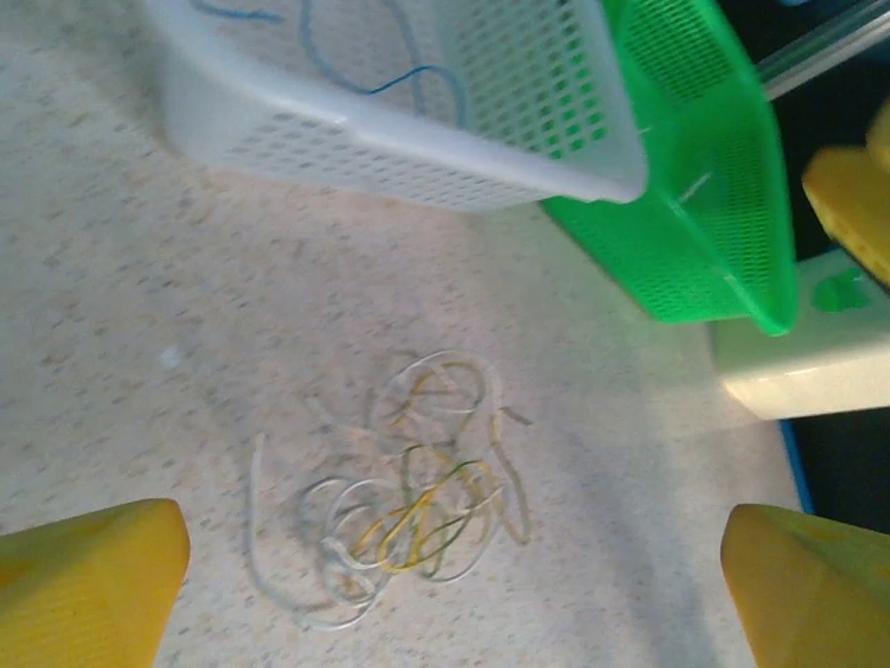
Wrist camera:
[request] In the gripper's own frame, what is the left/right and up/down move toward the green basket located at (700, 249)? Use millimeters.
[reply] 166 right, 43 down
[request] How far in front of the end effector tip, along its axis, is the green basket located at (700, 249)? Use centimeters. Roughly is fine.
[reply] 29
